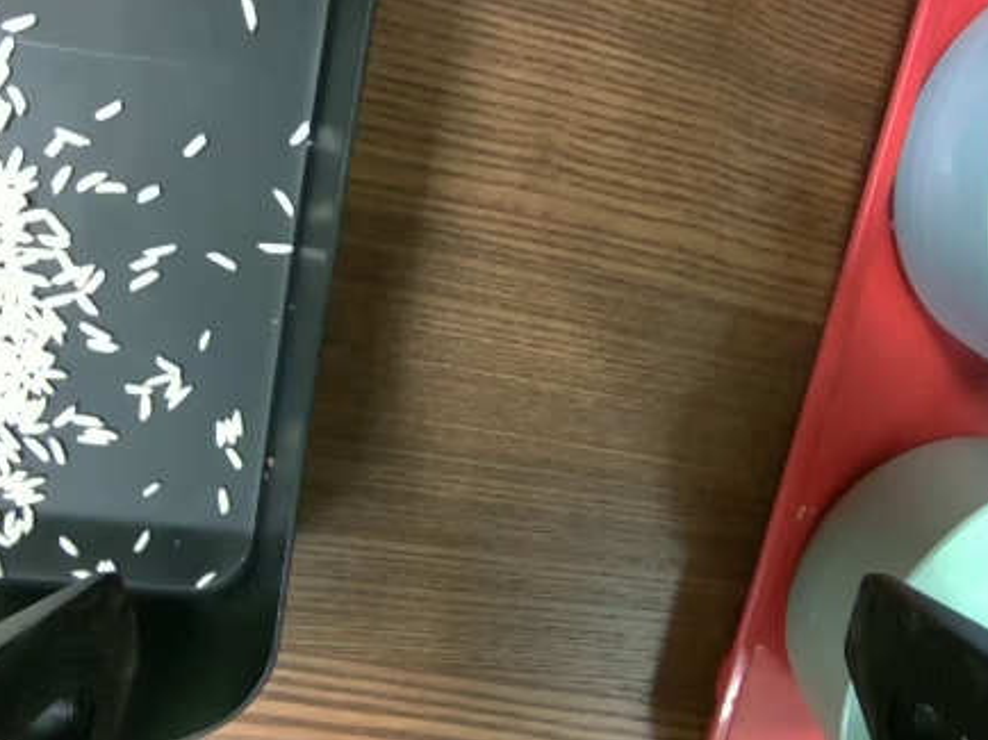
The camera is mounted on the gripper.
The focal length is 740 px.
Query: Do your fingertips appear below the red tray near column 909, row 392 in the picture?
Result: yes
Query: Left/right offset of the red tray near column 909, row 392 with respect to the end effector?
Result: right by 0.116m
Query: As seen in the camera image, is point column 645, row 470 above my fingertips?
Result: yes
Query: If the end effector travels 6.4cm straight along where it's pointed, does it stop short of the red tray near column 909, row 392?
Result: yes
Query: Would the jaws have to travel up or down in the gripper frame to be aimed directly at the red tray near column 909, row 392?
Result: down
